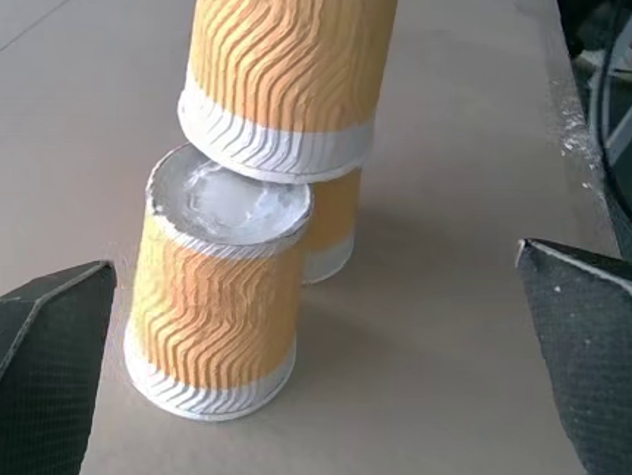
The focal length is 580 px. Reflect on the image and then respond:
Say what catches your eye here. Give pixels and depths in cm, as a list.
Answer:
- top cup (294, 30): 15.5 cm

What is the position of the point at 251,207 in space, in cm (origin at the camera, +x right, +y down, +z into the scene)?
(-2.0, -0.9, 17.9)

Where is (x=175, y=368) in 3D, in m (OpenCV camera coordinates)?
(-0.049, 0.046, 0.197)

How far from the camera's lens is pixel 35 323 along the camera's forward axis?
2.70 inches

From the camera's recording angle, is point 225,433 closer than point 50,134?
Yes

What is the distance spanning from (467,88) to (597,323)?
36.8cm

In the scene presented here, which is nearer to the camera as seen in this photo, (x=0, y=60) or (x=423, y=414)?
(x=423, y=414)

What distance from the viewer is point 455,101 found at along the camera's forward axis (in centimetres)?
40.7

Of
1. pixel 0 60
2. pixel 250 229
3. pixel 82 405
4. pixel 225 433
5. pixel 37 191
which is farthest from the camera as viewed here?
pixel 0 60

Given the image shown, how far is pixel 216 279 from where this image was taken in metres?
0.169

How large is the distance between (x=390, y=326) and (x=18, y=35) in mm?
312

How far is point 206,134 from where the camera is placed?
17.6 centimetres

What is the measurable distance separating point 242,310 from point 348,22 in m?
0.090

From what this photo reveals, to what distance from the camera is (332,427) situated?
21.8 cm

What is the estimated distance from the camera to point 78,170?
289mm

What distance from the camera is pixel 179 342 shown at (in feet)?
0.619

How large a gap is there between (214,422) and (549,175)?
0.841ft

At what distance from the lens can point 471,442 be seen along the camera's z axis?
22.4 centimetres
